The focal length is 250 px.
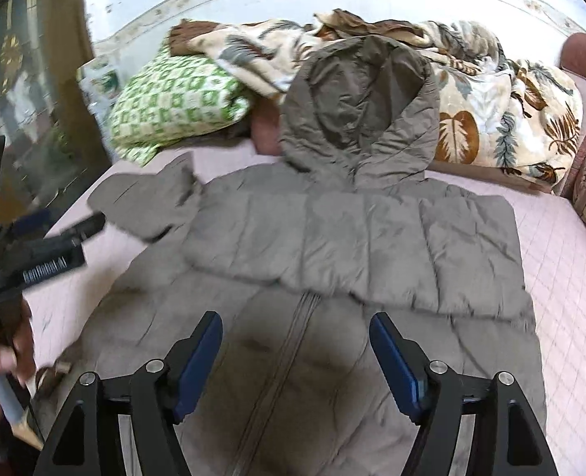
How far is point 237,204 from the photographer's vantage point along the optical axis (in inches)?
12.07

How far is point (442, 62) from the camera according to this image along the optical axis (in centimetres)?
39.1

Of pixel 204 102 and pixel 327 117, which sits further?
pixel 204 102

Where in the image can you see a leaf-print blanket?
(505, 108)

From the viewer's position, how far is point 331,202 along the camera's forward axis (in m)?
0.325

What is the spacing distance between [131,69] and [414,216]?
125.6 centimetres

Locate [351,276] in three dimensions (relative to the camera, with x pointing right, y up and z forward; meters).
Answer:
(0.057, -0.037, 0.240)

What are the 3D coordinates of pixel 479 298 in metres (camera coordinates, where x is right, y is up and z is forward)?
(0.181, -0.056, 0.193)

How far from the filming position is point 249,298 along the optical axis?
9.82 inches

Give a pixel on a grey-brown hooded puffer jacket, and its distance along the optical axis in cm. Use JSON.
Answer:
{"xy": [341, 253], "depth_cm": 26.1}

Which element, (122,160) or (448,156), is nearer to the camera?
(448,156)

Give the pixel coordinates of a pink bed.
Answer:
(567,292)

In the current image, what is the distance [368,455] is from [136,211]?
43.0cm

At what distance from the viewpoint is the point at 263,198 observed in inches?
12.93

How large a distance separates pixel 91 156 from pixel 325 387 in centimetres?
127.2

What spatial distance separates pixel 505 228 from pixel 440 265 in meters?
0.123

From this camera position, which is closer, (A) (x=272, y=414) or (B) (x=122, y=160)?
(A) (x=272, y=414)

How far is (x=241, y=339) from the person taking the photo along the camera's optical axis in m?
0.216

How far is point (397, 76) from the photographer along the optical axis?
0.326 meters

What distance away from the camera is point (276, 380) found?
18.5cm
